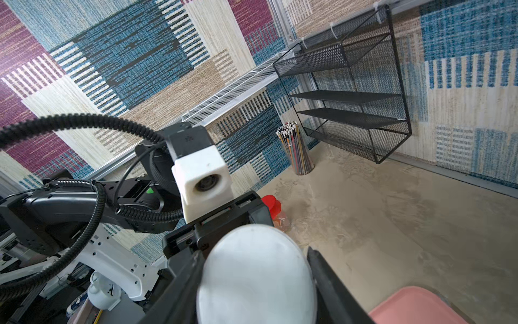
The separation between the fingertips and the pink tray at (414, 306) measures 15 inches.
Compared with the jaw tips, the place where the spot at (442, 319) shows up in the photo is lower.
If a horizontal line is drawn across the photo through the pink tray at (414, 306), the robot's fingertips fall above it.
